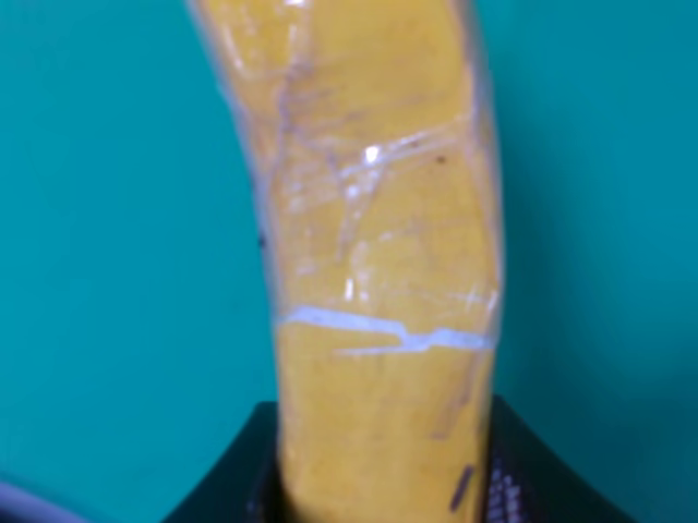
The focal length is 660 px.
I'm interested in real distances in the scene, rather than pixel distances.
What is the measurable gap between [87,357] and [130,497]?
0.228 feet

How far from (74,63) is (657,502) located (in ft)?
1.015

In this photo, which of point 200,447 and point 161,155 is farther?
point 200,447

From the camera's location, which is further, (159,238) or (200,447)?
(200,447)

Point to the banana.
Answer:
(375,263)

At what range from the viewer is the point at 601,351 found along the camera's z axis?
0.285 metres

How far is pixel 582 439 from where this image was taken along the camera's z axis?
295 millimetres

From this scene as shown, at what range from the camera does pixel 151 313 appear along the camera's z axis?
0.283m

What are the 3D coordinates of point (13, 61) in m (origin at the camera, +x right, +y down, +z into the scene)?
(-0.129, -0.077, 0.257)

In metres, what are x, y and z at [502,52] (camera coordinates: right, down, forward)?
(0.057, -0.079, 0.253)

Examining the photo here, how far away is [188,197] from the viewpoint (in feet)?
0.885

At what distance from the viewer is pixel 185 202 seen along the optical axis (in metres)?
0.270

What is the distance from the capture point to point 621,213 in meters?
0.269

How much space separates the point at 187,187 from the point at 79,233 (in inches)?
1.92

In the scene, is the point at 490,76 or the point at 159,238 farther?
the point at 159,238

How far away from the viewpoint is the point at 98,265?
0.277m

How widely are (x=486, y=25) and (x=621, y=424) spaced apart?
17.8 cm

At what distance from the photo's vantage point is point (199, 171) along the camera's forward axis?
267mm
